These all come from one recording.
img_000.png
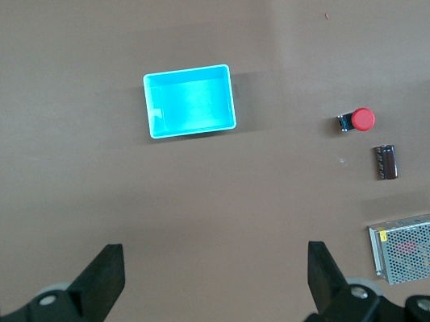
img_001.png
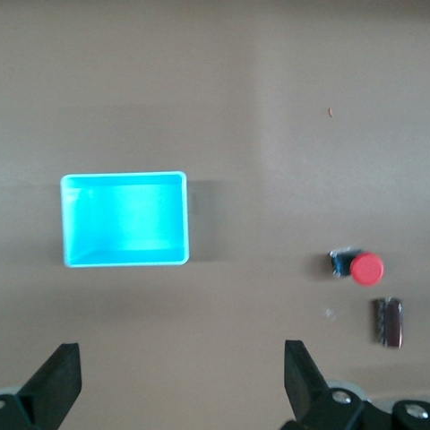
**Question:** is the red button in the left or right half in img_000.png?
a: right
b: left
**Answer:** a

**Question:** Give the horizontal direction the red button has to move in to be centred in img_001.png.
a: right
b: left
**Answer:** b

